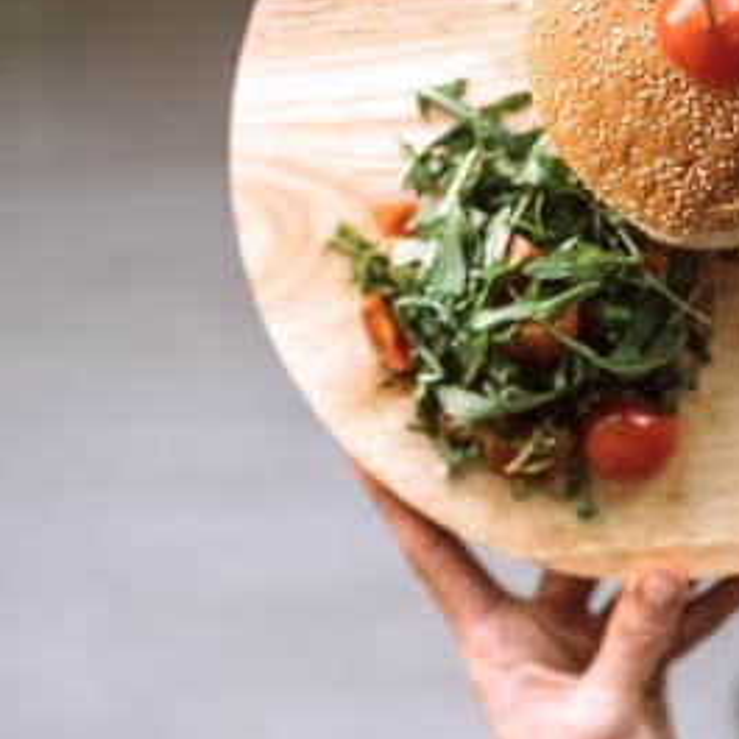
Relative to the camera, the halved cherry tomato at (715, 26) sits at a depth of 529 millimeters.
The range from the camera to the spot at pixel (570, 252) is 609 millimeters.
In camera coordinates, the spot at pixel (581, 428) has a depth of 628 millimeters.
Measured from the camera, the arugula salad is 607 millimeters away.
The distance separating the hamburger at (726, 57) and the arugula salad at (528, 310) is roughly 107 millimeters.
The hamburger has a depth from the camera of 533 millimeters.
